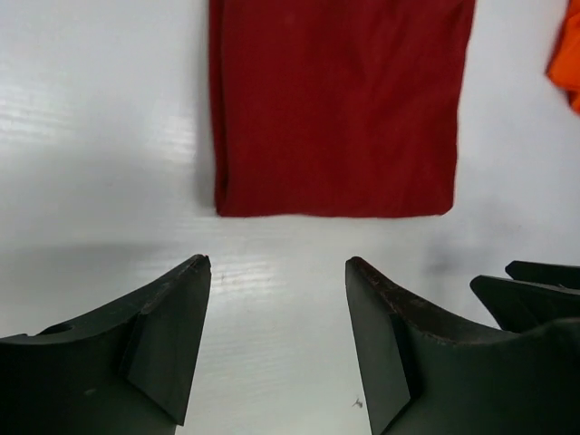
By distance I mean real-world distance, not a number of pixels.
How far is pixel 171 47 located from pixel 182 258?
0.113 meters

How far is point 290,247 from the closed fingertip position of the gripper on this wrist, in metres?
0.095

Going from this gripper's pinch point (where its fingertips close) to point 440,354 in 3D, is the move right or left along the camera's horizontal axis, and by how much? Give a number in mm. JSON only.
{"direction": "right", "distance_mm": 29}

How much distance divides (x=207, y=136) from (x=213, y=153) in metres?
0.010

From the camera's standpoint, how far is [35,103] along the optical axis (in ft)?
0.507

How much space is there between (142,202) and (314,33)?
144 millimetres

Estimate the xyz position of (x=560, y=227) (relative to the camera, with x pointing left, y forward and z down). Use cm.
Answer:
(-39.2, 51.3, 0.6)

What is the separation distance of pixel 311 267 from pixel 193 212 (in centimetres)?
9.7

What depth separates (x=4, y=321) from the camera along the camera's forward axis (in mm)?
159

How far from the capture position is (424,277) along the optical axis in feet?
1.109

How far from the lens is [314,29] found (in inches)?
8.56

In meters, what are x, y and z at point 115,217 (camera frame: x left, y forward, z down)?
(0.090, 0.179, -0.003)

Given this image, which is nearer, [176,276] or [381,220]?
[176,276]

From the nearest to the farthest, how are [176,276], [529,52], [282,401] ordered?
[176,276]
[282,401]
[529,52]

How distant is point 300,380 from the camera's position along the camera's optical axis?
10.49 inches

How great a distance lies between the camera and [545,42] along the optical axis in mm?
406

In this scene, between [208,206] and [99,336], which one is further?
[208,206]

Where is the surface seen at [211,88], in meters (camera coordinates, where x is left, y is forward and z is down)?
(0.045, 0.195, -0.074)

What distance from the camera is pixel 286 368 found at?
257mm

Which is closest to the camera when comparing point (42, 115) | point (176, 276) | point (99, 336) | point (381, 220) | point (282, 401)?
point (99, 336)

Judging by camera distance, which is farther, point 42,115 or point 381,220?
point 381,220

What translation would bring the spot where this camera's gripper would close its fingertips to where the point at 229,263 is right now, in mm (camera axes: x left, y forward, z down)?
(33, 70, 9)

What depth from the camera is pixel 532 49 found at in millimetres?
393

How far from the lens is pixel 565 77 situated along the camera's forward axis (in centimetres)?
42.7

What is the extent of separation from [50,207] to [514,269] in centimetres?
35.5

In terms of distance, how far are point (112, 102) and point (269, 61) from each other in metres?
0.089

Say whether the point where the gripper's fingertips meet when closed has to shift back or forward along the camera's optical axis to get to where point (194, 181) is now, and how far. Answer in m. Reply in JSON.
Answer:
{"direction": "forward", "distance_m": 0.050}
